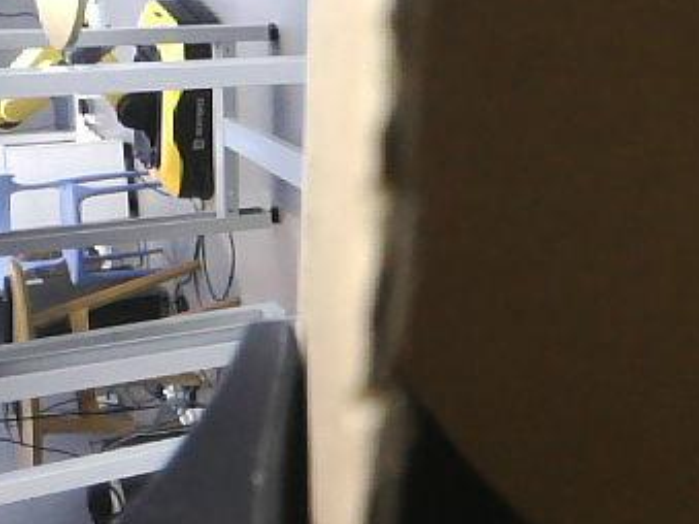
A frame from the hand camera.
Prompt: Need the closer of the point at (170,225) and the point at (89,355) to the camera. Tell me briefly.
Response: The point at (89,355), it seems.

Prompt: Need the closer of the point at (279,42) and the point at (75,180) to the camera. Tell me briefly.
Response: The point at (279,42), it seems.

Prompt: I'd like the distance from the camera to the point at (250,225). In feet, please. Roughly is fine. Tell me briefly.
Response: 10 ft or so.

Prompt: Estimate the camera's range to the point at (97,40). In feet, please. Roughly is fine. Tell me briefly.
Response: That's 10 ft.

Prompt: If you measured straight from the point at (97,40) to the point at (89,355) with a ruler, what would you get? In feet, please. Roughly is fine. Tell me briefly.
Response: Best guess: 4 ft.

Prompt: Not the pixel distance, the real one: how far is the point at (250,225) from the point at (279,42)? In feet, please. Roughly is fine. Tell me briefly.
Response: roughly 2 ft

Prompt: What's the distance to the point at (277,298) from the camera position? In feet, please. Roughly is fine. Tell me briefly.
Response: That's 10 ft.

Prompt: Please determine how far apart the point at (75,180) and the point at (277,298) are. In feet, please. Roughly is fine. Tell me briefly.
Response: Somewhere around 5 ft.

